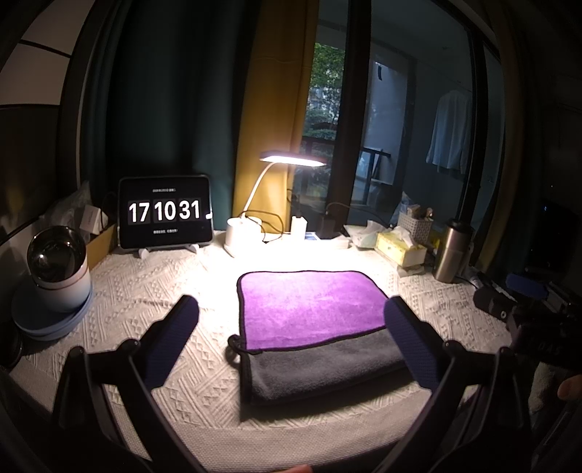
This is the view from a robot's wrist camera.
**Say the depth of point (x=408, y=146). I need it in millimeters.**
I'd estimate 2102 mm.

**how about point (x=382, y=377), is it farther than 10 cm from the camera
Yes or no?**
yes

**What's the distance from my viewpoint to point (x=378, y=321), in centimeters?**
Maybe 36.1 cm.

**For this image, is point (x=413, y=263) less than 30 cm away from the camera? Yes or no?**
no

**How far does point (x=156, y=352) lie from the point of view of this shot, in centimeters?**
Depth: 6.5 cm.

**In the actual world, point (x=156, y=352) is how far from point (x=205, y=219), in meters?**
I'd say 0.522 m.

